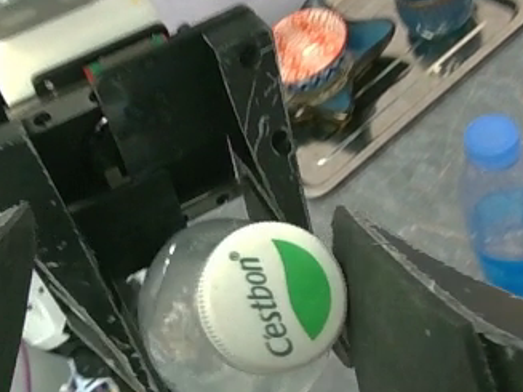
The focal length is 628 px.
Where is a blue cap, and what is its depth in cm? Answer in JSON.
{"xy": [494, 138], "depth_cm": 38.5}
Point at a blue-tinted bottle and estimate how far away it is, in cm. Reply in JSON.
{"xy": [514, 213], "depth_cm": 41.7}
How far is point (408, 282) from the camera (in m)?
0.10
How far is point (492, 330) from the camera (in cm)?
7.7
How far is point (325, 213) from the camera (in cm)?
67.7
